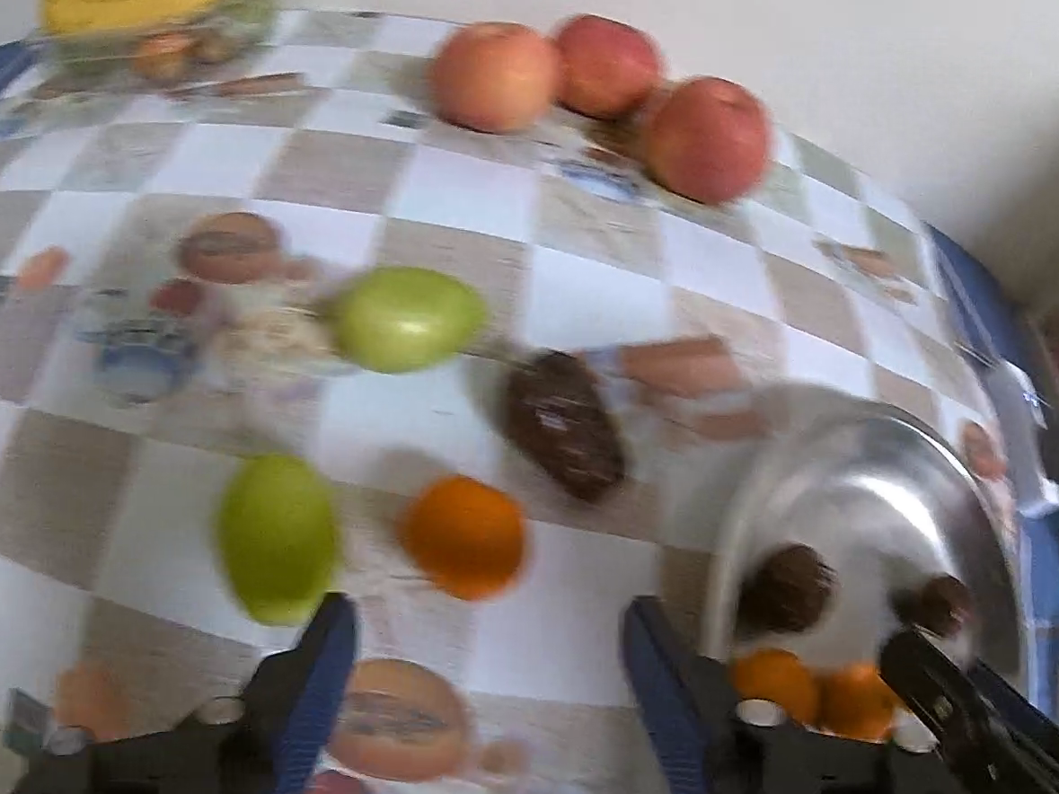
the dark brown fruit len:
5.4 cm.
